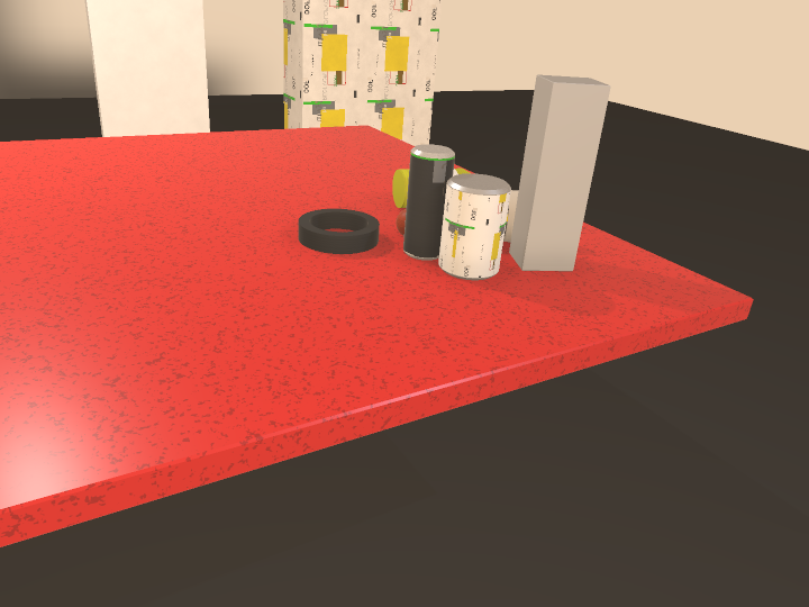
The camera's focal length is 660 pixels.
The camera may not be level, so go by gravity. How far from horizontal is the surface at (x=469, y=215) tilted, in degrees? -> Roughly 90°.
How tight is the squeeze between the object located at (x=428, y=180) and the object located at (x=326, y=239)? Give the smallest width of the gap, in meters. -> Roughly 0.036 m.
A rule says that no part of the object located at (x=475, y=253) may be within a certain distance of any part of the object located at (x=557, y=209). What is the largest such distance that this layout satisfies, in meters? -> Roughly 0.030 m.
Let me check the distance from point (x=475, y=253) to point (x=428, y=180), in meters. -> Roughly 0.103 m.
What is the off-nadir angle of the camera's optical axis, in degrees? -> Roughly 64°.
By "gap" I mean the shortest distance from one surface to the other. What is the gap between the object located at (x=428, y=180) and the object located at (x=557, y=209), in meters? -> Roughly 0.089 m.
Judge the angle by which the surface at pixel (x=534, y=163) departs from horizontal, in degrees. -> Roughly 89°.
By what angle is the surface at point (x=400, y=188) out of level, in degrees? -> Roughly 89°.
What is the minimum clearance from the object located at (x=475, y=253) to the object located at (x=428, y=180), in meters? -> Roughly 0.004 m.
